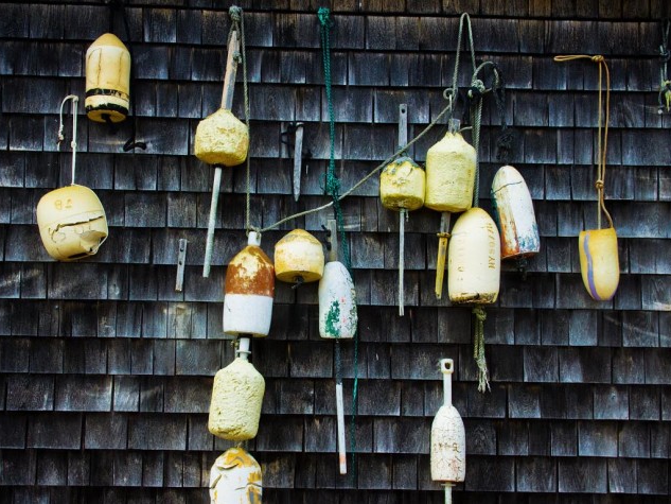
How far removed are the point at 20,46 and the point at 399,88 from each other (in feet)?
5.76

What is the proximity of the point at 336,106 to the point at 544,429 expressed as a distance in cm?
175

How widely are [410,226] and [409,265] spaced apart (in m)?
0.18

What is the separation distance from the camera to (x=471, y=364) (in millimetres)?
3572

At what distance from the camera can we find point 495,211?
11.7 ft

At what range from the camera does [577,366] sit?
141 inches

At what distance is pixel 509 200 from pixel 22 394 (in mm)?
2324

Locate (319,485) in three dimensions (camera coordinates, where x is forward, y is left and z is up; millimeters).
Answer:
(3511, 71, -1040)

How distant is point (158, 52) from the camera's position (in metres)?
3.65

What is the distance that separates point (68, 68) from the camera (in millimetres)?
3627

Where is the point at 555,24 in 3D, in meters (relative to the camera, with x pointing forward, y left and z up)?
(3.72, -1.04, 1.07)

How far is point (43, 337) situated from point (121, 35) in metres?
1.43

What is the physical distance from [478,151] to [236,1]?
1.33 metres

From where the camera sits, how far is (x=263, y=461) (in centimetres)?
351

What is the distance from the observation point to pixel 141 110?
11.9 ft

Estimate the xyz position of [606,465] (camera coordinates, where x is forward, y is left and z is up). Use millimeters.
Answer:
(3553, -1222, -960)

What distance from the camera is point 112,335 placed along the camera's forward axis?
352 cm

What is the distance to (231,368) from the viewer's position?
10.8 ft
